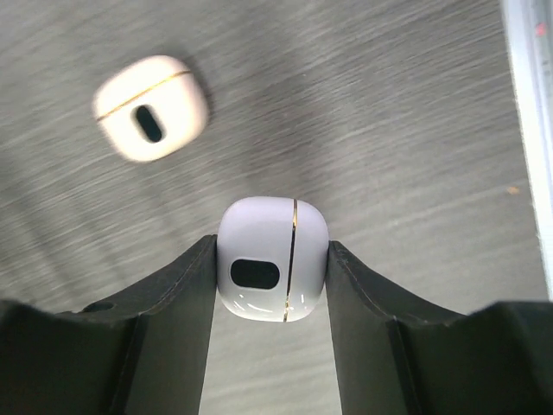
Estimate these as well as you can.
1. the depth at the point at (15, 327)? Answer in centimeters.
3.7 centimeters
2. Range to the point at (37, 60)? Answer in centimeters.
18.0 centimeters
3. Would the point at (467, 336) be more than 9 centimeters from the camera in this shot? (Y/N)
N
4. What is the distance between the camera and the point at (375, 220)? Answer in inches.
7.7 inches
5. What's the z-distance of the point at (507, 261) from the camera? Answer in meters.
0.196 meters
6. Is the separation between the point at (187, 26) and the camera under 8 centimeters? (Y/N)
N
